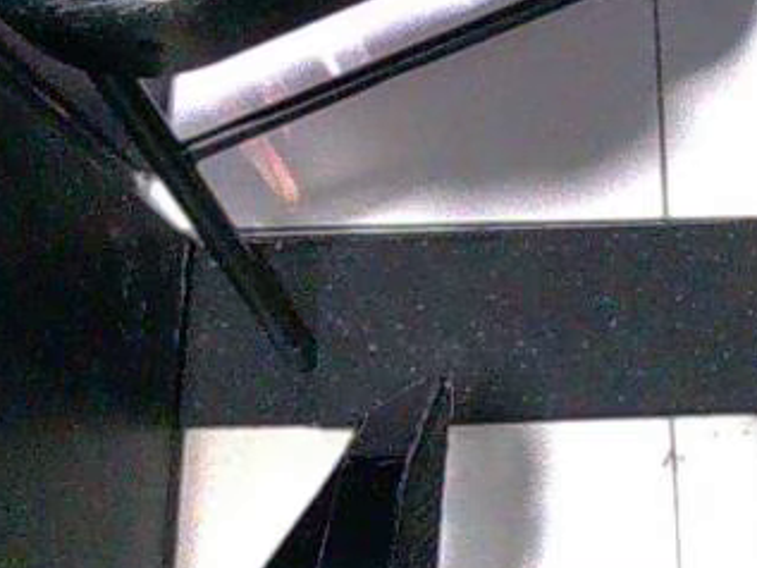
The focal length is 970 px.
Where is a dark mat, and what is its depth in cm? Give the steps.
Location: (509, 318)
Endpoints: (508, 236), (514, 419)
Span in pixels = sqrt((514 - 508)**2 + (419 - 236)**2) = 183 px
Real span ~ 12.6 cm
Distance = focal length * real span / span in pixels = 970 * 12.6 / 183 = 66.8 cm
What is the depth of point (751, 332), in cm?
65.3
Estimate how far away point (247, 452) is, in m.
0.67
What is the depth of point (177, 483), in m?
0.67
